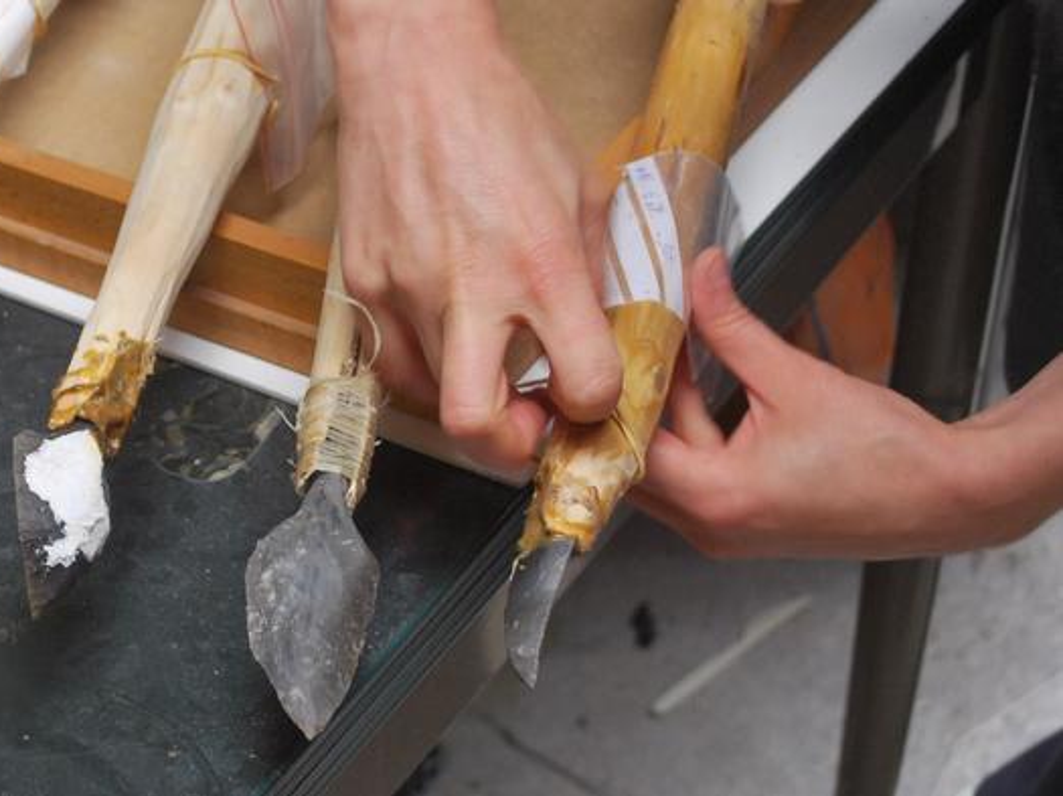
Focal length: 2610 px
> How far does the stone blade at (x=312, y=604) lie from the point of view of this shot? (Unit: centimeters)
80.0
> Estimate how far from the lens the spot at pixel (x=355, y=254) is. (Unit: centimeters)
86.9
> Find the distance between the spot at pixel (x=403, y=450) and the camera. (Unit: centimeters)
91.7
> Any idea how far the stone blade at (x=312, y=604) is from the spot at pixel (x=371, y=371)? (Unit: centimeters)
10.7
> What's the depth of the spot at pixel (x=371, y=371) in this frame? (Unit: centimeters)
87.7
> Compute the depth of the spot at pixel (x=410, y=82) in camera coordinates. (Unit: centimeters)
87.5
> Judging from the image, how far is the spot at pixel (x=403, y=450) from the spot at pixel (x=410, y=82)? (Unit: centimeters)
13.1
